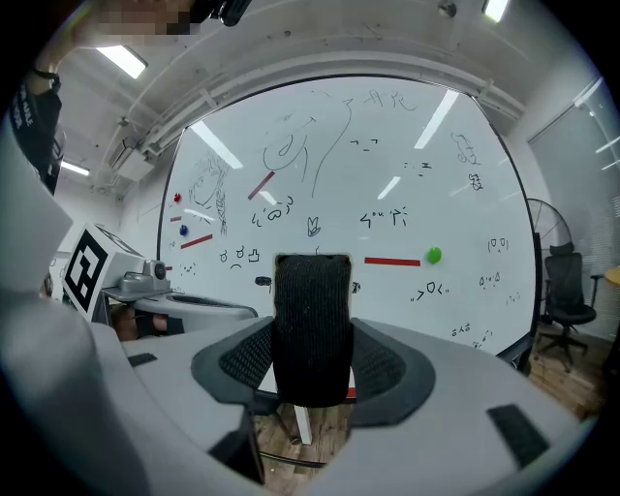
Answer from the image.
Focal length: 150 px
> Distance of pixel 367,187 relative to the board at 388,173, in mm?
57 mm
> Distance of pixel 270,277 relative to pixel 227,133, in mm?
450 mm
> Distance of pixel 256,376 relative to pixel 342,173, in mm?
320 mm
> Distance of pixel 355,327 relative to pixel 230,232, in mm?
311 mm
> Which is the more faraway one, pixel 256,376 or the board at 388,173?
the board at 388,173
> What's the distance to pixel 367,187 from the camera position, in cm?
26.1 cm
